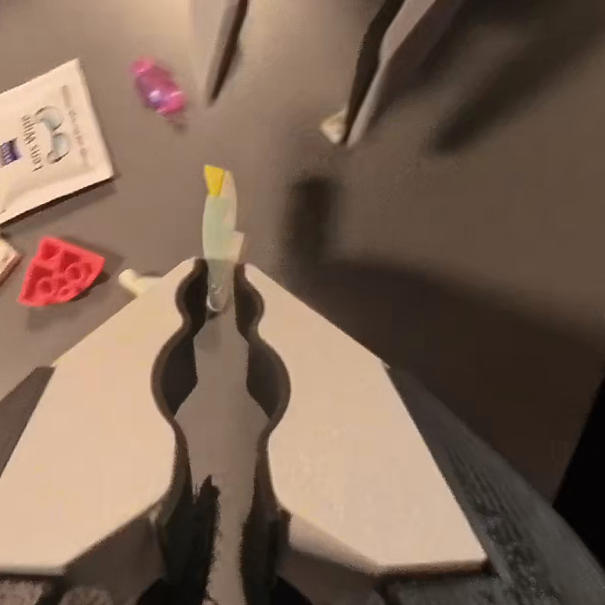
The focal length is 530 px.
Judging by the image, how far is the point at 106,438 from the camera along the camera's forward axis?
0.077m

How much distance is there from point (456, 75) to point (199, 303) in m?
0.123

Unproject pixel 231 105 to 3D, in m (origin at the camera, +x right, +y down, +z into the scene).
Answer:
(-0.027, -0.069, 0.188)

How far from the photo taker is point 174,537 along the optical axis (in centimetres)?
6.9

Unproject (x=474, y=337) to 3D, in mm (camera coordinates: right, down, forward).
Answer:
(49, 11, 165)

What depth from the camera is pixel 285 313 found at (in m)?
0.112

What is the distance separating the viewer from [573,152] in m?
0.177

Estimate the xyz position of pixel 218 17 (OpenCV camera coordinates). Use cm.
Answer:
(-2.1, -6.7, 12.6)

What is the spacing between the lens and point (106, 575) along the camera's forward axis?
61 mm

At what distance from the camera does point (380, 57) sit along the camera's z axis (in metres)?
0.133

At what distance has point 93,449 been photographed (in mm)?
75

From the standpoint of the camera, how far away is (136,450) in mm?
75

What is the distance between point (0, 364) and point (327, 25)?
0.544 ft

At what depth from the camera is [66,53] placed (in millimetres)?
198
